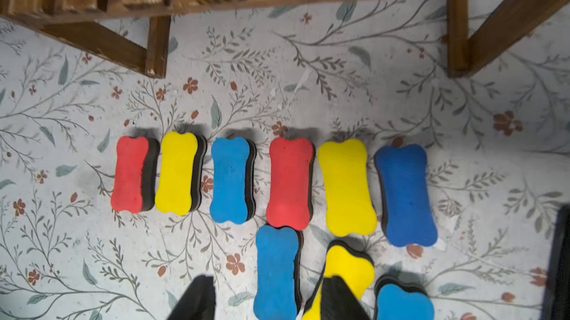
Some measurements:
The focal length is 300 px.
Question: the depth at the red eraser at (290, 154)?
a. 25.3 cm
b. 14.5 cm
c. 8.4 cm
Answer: a. 25.3 cm

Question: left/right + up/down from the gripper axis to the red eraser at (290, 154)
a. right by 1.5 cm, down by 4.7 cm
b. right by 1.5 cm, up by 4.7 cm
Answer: a. right by 1.5 cm, down by 4.7 cm

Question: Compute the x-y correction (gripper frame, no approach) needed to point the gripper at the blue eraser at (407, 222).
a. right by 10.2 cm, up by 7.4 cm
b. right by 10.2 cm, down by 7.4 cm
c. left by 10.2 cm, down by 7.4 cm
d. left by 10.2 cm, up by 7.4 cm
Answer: b. right by 10.2 cm, down by 7.4 cm

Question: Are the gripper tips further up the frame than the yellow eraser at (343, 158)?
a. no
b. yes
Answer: a. no

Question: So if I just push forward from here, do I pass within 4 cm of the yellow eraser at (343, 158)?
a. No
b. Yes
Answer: a. No

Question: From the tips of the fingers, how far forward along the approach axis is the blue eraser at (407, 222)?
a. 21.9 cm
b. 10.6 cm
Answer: b. 10.6 cm

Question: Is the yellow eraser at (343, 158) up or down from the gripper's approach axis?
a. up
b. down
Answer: b. down

